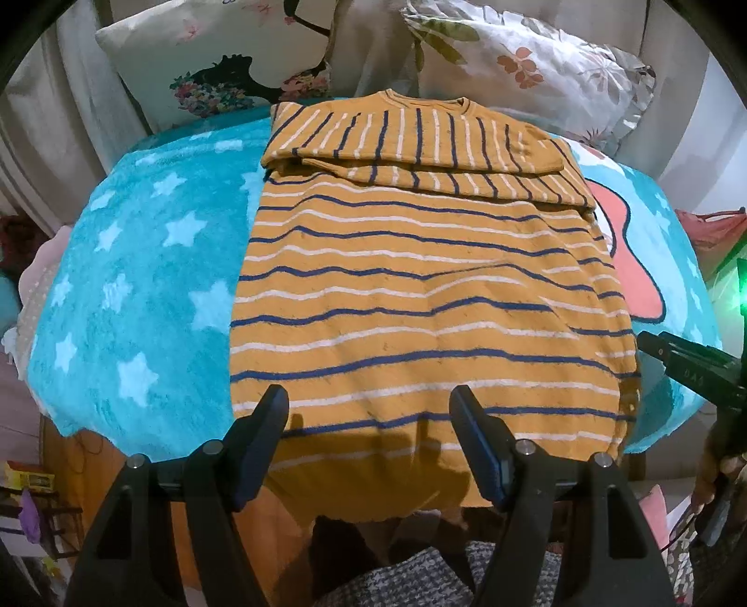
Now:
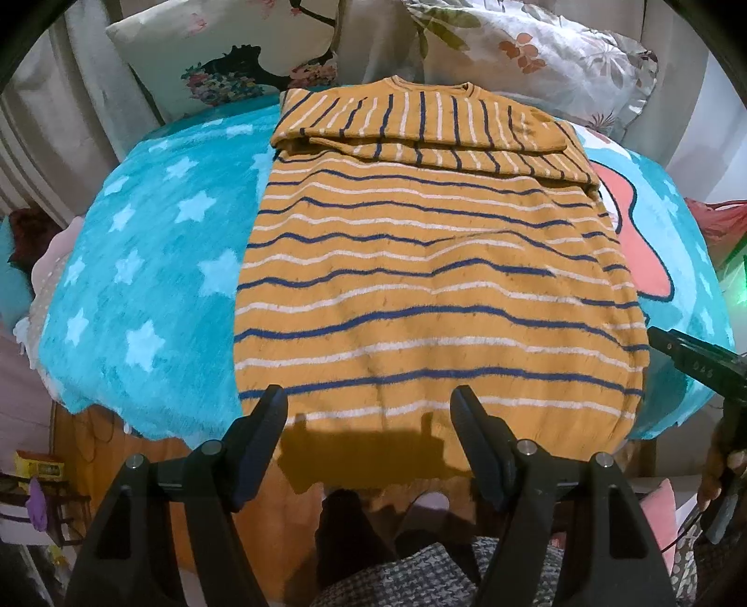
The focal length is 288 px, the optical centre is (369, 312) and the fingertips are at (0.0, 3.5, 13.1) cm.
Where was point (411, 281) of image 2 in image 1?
[411, 321]
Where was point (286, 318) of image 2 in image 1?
[283, 358]
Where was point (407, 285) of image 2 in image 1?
[407, 326]
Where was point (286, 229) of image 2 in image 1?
[280, 262]
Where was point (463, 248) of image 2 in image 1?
[462, 285]
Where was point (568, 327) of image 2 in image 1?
[564, 362]
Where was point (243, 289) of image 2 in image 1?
[238, 326]
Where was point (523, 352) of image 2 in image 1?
[520, 389]
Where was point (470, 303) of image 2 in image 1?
[471, 344]
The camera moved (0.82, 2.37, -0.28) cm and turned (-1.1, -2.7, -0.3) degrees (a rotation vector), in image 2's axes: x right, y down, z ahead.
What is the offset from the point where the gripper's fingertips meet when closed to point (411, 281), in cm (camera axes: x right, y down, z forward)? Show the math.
Same point in image 1: (411, 321)
Lens distortion: small
Corrected for the turn = (411, 321) rotated by (1.1, 2.7, 0.3) degrees = (425, 316)
Shift in y = 316 - 281 = 35 px
Pixels from centre = 316 - 312 = 4 px
Depth = (focal length * move down - pixels from centre * move ahead) / shift = (288 * 2.37 - 4 * (-0.28)) / 35 = (682.56 - (-1.12)) / 35 = 683.68 / 35 = 19.5 cm
Right of the camera = (x - centre x) * depth / focal length = (411 - 369) * 19.5 / 288 = 2.8 cm
Down from the camera = (y - centre y) * depth / focal length = (281 - 312) * 19.5 / 288 = -2.1 cm
Offset = (right, down, depth) - fingertips = (2.8, -2.1, 19.5) - (0.0, 3.5, 13.1) = (2.8, -5.6, 6.4) cm
Between the fingers? no
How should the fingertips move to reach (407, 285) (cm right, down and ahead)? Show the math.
Same point in image 1: (407, 326)
Lens distortion: small
Corrected for the turn = (407, 326) rotated by (1.1, 2.7, 0.3) degrees = (421, 321)
Shift in y = 321 - 285 = 36 px
Pixels from centre = 321 - 312 = 9 px
Depth = (focal length * move down - pixels from centre * move ahead) / shift = (288 * 2.37 - 9 * (-0.28)) / 36 = (682.56 - (-2.52)) / 36 = 685.08 / 36 = 19.0 cm
Right of the camera = (x - centre x) * depth / focal length = (407 - 369) * 19.0 / 288 = 2.5 cm
Down from the camera = (y - centre y) * depth / focal length = (285 - 312) * 19.0 / 288 = -1.8 cm
Offset = (right, down, depth) - fingertips = (2.5, -1.8, 19.0) - (0.0, 3.5, 13.1) = (2.5, -5.3, 5.9) cm
Between the fingers? no
